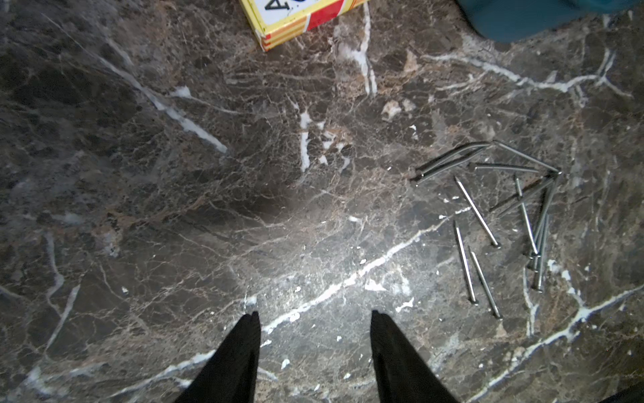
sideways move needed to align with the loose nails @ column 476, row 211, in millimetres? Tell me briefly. 136 millimetres right or so.
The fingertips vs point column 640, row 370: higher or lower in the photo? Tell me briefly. The fingertips are higher in the photo.
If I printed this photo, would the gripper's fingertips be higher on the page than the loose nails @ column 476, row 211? No.
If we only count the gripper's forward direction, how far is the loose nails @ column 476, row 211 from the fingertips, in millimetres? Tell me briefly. Looks like 104 millimetres.
